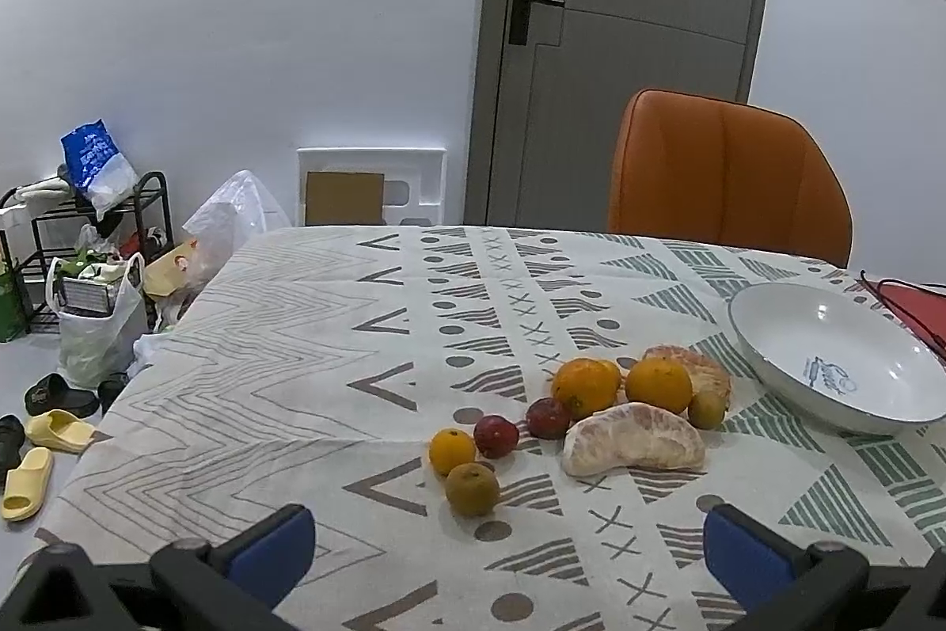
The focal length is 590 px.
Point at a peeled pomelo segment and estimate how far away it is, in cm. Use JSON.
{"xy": [635, 432], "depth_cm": 34.0}
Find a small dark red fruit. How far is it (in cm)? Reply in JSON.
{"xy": [494, 432], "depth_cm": 32.5}
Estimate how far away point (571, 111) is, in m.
1.692
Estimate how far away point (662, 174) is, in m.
0.824
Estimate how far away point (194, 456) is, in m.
0.298
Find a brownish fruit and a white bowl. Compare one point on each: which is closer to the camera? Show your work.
Brownish fruit: pixel (472, 489), depth ≈ 28.6 cm
White bowl: pixel (828, 353), depth ≈ 46.9 cm
Comparison: 28.6 < 46.9
Closer: brownish fruit
